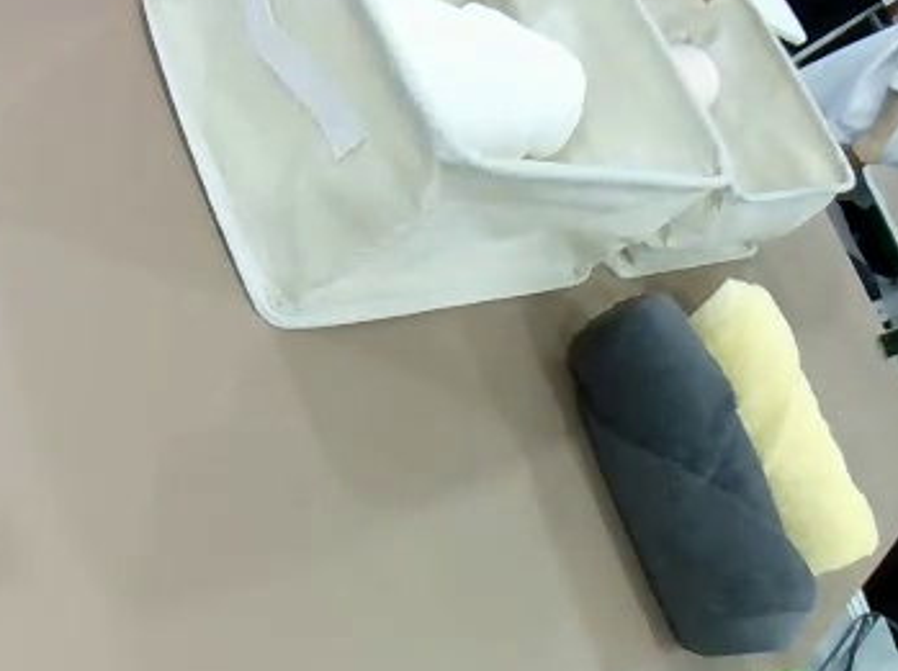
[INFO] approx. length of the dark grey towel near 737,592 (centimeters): 21.5
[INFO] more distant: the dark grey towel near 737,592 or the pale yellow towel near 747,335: pale yellow towel
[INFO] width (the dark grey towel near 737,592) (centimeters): 8.7
